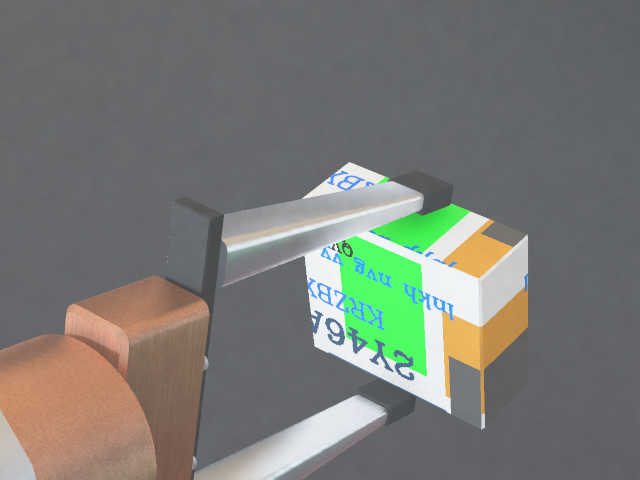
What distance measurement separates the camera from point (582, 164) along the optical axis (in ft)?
5.716

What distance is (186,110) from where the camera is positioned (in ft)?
5.660

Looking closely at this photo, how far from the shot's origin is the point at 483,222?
53.1 cm

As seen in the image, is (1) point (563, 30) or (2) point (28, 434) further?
(1) point (563, 30)

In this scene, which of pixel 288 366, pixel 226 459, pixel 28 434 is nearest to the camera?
pixel 28 434

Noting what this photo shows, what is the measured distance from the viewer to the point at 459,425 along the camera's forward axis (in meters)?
1.661

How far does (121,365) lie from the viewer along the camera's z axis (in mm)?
422

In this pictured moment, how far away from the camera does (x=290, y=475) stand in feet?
1.696

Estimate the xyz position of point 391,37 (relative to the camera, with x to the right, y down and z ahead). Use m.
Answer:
(0.081, -0.230, 1.763)

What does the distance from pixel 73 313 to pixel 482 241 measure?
156 millimetres

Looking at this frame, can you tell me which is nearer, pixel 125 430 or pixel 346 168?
pixel 125 430

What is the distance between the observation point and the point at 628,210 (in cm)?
173.3

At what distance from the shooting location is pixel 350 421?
1.791 feet

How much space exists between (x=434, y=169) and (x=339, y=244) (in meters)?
1.190

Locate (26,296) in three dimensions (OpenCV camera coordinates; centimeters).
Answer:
(-31.4, 6.0, 166.2)

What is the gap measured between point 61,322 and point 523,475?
0.518m

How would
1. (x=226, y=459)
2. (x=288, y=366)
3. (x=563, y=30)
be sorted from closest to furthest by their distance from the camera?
(x=226, y=459), (x=288, y=366), (x=563, y=30)

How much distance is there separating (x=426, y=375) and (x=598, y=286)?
118.5 centimetres

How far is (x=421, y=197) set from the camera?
0.523 m

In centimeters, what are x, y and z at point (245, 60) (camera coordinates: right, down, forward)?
(-8.4, -20.1, 174.4)

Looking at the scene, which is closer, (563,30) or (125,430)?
(125,430)

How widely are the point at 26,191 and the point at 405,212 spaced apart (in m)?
1.223

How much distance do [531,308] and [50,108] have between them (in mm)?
572
